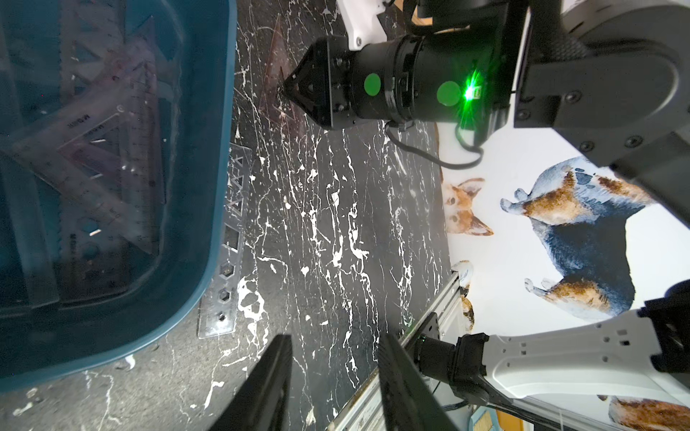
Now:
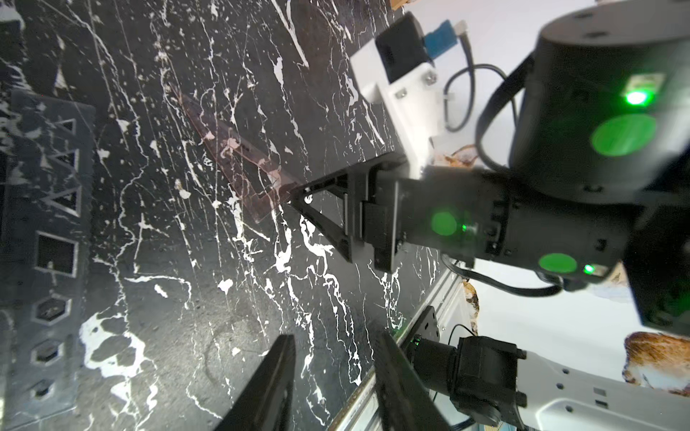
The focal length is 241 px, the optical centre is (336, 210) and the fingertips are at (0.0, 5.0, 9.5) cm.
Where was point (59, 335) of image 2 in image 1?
[229, 286]
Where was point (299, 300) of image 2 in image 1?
[344, 289]
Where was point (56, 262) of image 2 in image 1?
[230, 242]
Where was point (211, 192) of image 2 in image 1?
[301, 205]
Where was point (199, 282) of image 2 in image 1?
[291, 265]
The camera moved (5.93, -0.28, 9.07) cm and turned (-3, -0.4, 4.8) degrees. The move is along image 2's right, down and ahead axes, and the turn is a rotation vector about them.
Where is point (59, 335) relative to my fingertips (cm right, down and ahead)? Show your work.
Same point in image 1: (229, 286)
Lens distortion: small
Without the rotation = (229, 286) rotated by (3, 0.4, -4.8) degrees = (239, 281)
Parallax in x = 239 - 59 = 180 px
Pixels from centre = 239 - 336 = -97 px
Depth = (focal length × move right - pixels from centre × move ahead) / parallax = (241 × 5.93 - (-97) × 9.07) / 180 = (1429.13 - (-879.79)) / 180 = 2308.92 / 180 = 12.8 cm
Right of the camera ≈ -14.8 cm
Down from the camera ≈ 6.2 cm
From the fingertips = (right, down, depth) - fingertips = (-14.8, 6.2, 12.8) - (0.0, 5.0, 9.5) = (-14.8, 1.2, 3.3) cm
Is that point where the fingertips would close? no
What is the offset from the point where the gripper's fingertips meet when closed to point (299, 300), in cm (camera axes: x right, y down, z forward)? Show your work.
Same point in image 1: (344, 289)
Lens distortion: small
Without the rotation = (344, 289) rotated by (3, 0.4, -4.8) degrees = (352, 274)
Parallax in x = 352 - 299 = 53 px
Pixels from centre = 352 - 336 = 16 px
Depth = (focal length × move right - pixels from centre × move ahead) / parallax = (241 × 5.93 - 16 × 9.07) / 53 = (1429.13 - 145.12) / 53 = 1284.01 / 53 = 24.2 cm
Right of the camera ≈ -3.8 cm
Down from the camera ≈ 8.4 cm
From the fingertips = (right, down, depth) - fingertips = (-3.8, 8.4, 24.2) - (0.0, 5.0, 9.5) = (-3.8, 3.4, 14.7) cm
Is that point where the fingertips would close? no
